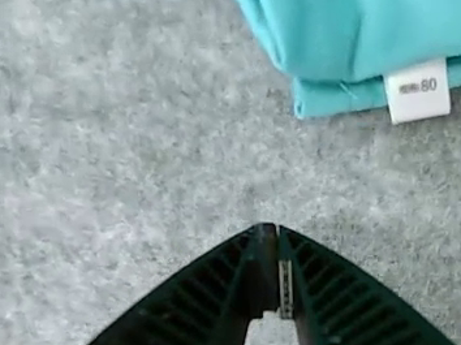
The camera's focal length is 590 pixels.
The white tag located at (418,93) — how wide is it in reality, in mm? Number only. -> 15
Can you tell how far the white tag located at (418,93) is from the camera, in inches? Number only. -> 5.6
